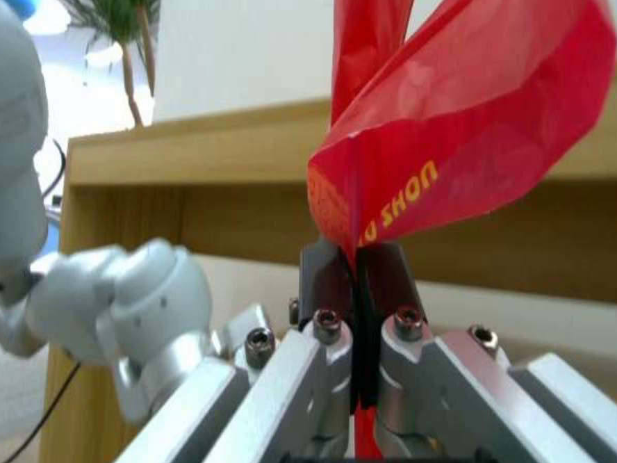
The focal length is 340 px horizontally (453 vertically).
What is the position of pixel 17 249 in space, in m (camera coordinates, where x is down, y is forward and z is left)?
(0.017, 0.411, 0.350)

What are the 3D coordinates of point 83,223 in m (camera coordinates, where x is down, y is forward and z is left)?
(-0.016, 0.955, 0.630)

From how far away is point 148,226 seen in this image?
1002mm

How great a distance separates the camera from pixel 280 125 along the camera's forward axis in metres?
0.537

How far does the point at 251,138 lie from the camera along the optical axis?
0.564 meters

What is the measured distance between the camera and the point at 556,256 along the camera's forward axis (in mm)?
585

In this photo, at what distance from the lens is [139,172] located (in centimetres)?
72.9

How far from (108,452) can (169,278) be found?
0.901 meters

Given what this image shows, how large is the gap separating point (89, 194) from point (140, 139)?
1.137 feet

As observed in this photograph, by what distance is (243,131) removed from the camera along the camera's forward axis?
0.573m

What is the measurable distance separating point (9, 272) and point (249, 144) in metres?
0.342

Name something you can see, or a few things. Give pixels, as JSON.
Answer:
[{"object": "wrapper", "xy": [454, 127]}]

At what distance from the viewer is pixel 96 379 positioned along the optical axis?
0.960 metres

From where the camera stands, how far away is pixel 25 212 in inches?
15.80

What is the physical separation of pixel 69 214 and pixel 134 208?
6.28 inches
